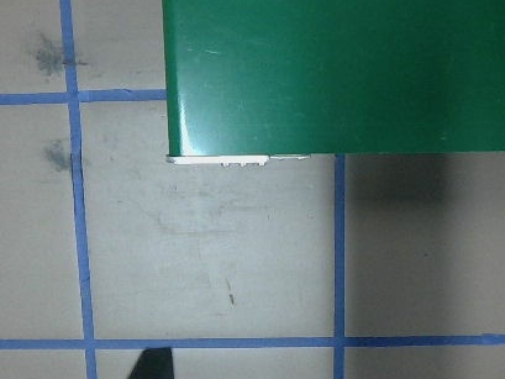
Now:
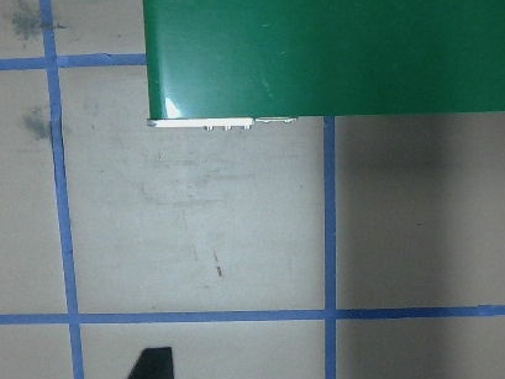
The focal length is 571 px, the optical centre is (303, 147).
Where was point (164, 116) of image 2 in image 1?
[183, 153]
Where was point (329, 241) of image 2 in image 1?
[338, 270]
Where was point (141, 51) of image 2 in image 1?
[160, 87]
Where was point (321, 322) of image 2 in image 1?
[330, 349]
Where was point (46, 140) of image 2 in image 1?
[66, 171]
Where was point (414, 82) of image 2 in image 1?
[422, 122]
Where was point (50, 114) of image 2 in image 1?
[70, 146]
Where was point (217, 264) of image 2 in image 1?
[230, 292]
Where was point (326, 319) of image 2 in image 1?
[335, 346]
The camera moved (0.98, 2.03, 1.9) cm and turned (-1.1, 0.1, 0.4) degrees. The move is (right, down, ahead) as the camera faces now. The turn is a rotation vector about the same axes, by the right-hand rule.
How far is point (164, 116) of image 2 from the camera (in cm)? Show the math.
Match in image 1: (183, 153)
Lens distortion: small
Corrected for the turn = (183, 153) rotated by (1.1, -0.1, -0.4) degrees = (182, 143)
Shift in y = 143 - 116 = 27 px
Pixels from centre = 143 - 147 = -4 px
Depth = (focal length * move down - pixels from centre * move ahead) / shift = (571 * 2.03 - (-4) * 1.9) / 27 = (1159.13 - (-7.6)) / 27 = 1166.73 / 27 = 43.2 cm
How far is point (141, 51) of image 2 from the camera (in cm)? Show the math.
Match in image 1: (160, 87)
Lens distortion: small
Corrected for the turn = (160, 87) rotated by (1.1, -0.1, -0.4) degrees = (158, 77)
Shift in y = 77 - 51 = 26 px
Pixels from centre = 77 - 147 = -70 px
Depth = (focal length * move down - pixels from centre * move ahead) / shift = (571 * 2.03 - (-70) * 1.9) / 26 = (1159.13 - (-133)) / 26 = 1292.13 / 26 = 49.7 cm
